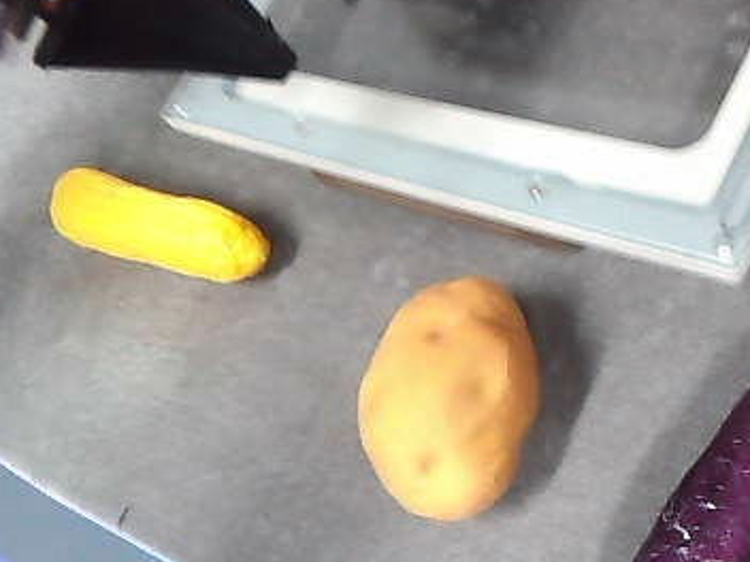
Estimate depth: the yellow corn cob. 18.6 inches.
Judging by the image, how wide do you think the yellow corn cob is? 1.4 inches.
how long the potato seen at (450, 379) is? 3.6 inches.
